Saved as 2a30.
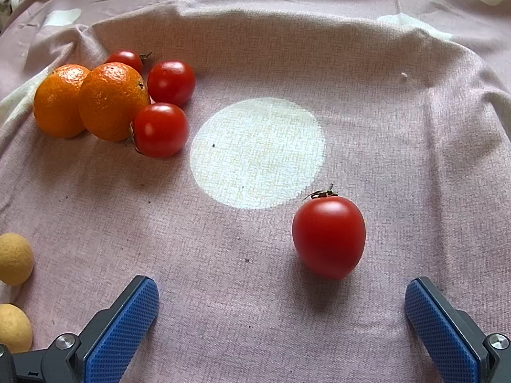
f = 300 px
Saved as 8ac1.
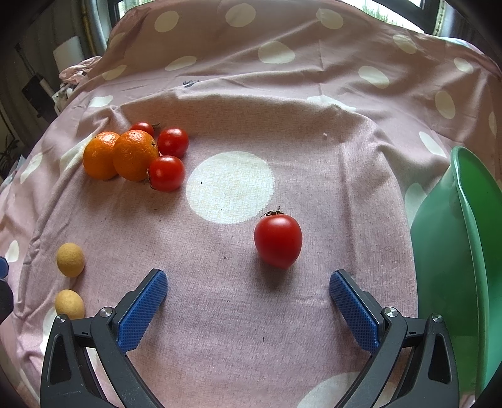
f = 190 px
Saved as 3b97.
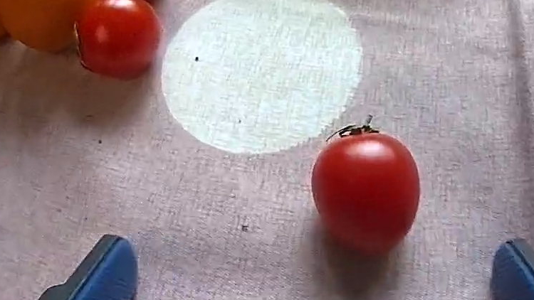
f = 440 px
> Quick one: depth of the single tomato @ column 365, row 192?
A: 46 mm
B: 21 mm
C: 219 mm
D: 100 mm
D
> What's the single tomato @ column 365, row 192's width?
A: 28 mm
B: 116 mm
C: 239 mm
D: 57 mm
A
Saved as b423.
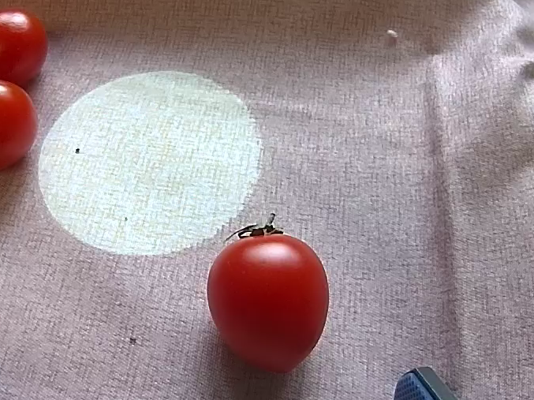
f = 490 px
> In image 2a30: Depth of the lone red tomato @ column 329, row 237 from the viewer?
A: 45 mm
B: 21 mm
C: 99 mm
C
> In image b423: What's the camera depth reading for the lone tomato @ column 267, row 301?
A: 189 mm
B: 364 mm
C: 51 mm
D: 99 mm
D
